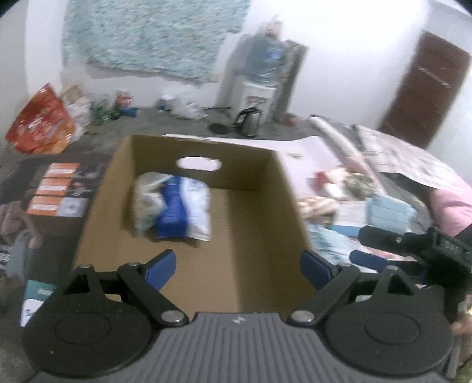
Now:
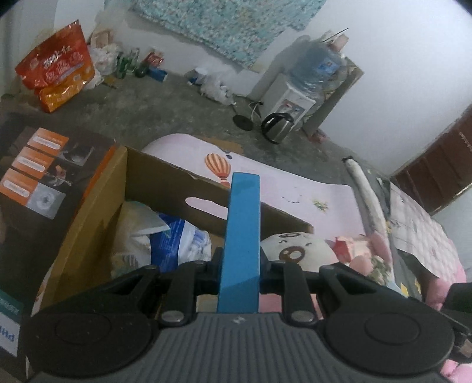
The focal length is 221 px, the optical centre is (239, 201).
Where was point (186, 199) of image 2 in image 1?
[181, 161]
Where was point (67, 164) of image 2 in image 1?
[83, 180]
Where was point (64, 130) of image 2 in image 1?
[73, 159]
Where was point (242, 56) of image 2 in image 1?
[198, 72]
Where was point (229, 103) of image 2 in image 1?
[200, 116]
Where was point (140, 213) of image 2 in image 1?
[149, 174]
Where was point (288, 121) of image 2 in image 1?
[256, 113]
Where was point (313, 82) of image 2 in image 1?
[266, 72]
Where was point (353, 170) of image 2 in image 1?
[316, 123]
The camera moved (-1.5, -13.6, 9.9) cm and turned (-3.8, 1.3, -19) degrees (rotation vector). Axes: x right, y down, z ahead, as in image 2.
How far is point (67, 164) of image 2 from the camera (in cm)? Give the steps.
Same point in image 1: (83, 180)
Lens distortion: too large to triangulate
Depth by eye ≈ 33.3 cm
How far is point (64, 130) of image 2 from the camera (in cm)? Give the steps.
Same point in image 1: (73, 159)
Lens distortion: too large to triangulate
Depth by eye ≈ 35.9 cm
